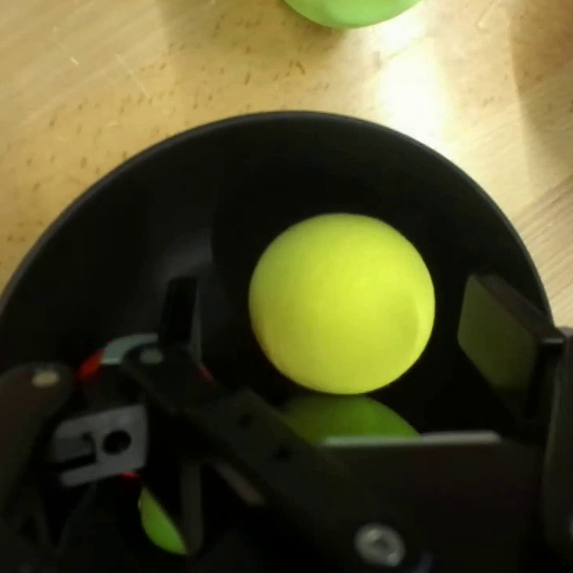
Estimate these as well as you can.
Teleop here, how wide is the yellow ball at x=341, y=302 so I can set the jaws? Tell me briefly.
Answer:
5.8 centimeters wide.
